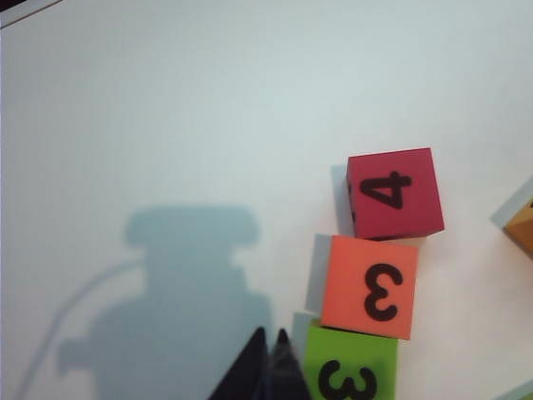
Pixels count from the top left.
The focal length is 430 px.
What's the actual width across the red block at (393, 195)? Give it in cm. 5.1 centimetres
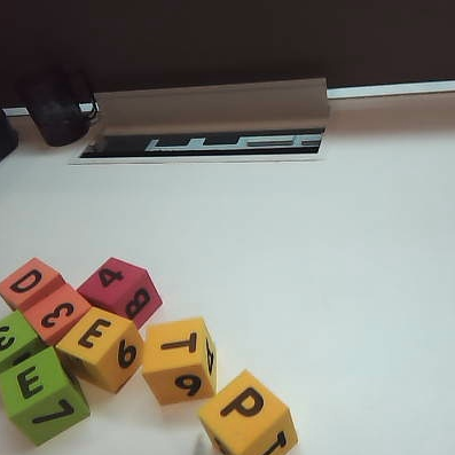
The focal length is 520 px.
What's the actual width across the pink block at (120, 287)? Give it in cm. 6.9 centimetres
